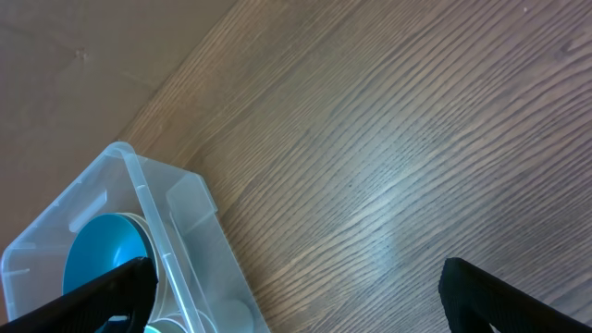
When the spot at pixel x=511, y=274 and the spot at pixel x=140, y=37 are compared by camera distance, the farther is the spot at pixel x=140, y=37.
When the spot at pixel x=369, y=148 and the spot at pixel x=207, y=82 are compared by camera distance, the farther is the spot at pixel x=207, y=82.
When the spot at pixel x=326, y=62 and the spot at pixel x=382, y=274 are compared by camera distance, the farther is the spot at pixel x=326, y=62.
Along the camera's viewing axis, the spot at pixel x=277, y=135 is 41.0cm out.
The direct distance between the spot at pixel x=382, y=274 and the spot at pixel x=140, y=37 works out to 45.9cm.
